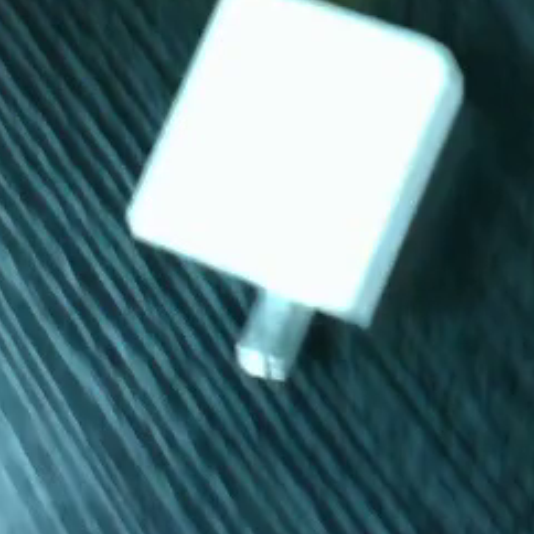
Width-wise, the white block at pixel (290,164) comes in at 5 cm.
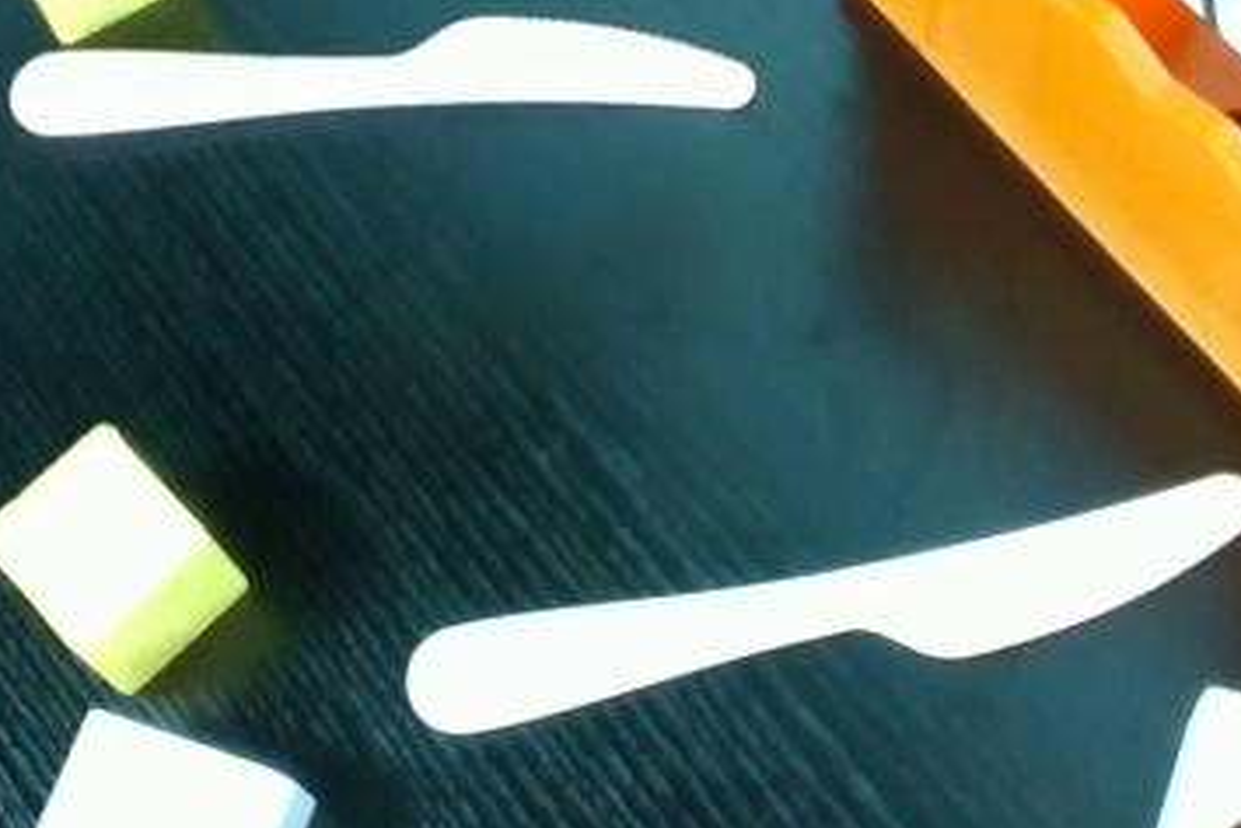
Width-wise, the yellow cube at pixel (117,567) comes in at 4 cm.
